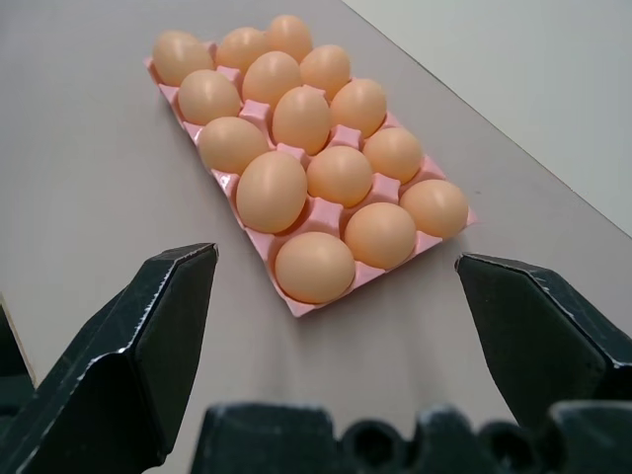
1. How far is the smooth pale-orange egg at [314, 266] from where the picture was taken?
19.8 centimetres
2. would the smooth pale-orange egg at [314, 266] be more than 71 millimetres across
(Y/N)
N
